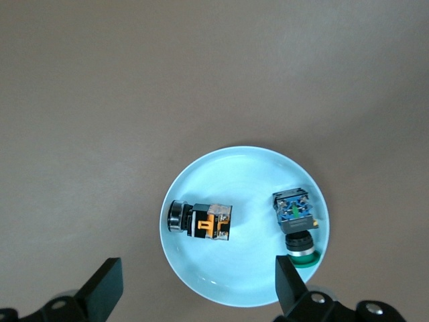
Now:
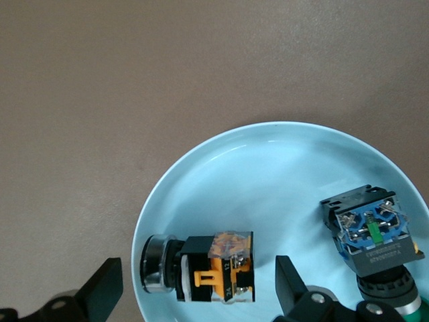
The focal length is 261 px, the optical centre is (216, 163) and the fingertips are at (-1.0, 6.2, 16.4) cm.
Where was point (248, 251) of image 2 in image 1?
[228, 214]
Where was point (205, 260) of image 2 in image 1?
[205, 215]
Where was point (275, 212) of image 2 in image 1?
[246, 196]
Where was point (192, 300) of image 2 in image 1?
[194, 236]
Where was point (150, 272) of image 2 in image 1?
[173, 219]
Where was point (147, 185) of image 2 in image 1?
[173, 170]
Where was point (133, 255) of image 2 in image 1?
[162, 210]
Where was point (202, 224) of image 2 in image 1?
[204, 197]
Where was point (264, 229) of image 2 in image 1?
[239, 205]
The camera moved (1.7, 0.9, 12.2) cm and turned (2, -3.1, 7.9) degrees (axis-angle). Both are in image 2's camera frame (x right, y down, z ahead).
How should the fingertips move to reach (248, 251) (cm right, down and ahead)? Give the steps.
In image 1: (228, 214)
Lens distortion: small, but the point shifts too little to triangulate reliably
Estimated depth ≈ 14.4 cm
Right of the camera = (x − centre x) × depth / focal length = (248 − 216) × 14.4 / 261 = 1.8 cm
Down from the camera = (y − centre y) × depth / focal length = (251 − 163) × 14.4 / 261 = 4.9 cm
From the fingertips = (right, down, depth) − fingertips = (1.8, 4.9, 14.4) − (-1.0, 6.2, 16.4) = (2.8, -1.3, -2.0) cm
Between the fingers? maybe
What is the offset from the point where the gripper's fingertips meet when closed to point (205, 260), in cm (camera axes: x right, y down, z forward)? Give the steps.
In image 1: (205, 215)
Lens distortion: small, but the point shifts too little to triangulate reliably
Estimated depth ≈ 14.4 cm
Right of the camera = (x − centre x) × depth / focal length = (205 − 216) × 14.4 / 261 = -0.6 cm
Down from the camera = (y − centre y) × depth / focal length = (260 − 163) × 14.4 / 261 = 5.4 cm
From the fingertips = (right, down, depth) − fingertips = (-0.6, 5.4, 14.4) − (-1.0, 6.2, 16.4) = (0.4, -0.8, -2.0) cm
Between the fingers? maybe
